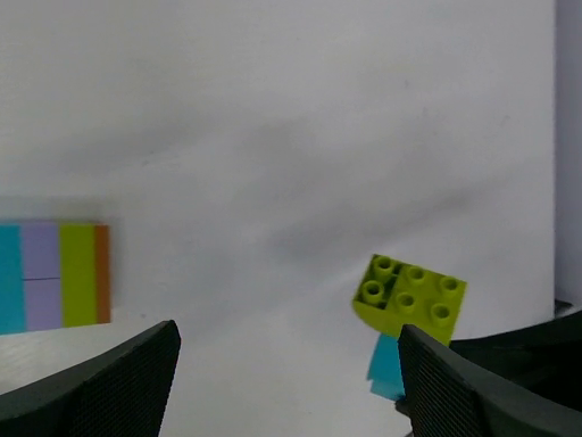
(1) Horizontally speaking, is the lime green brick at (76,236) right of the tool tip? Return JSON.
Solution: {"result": false}
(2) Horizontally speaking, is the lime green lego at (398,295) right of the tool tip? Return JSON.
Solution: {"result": true}
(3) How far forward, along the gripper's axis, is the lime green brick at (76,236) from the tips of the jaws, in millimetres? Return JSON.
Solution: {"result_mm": 107}
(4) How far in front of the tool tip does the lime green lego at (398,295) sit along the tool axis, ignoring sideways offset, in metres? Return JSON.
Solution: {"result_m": 0.043}
